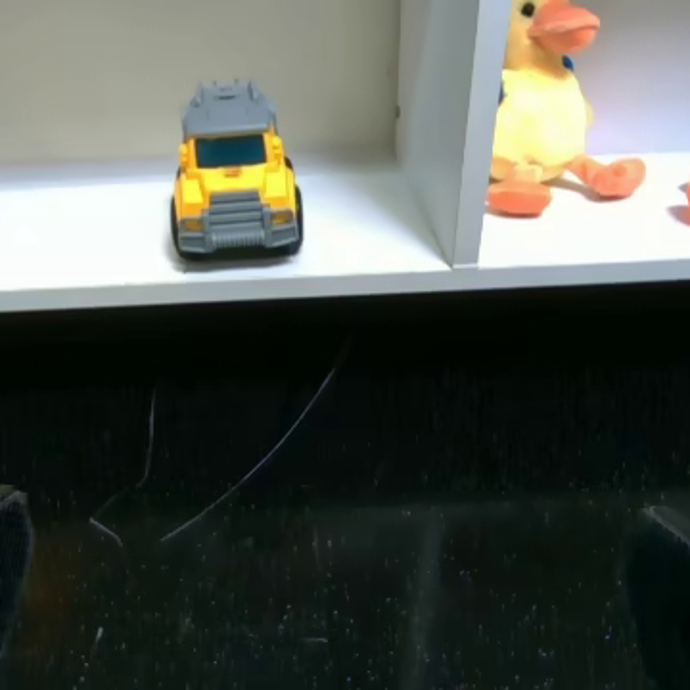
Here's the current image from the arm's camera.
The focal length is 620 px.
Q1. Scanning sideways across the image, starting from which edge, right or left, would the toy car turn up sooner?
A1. left

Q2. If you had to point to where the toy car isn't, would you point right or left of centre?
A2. right

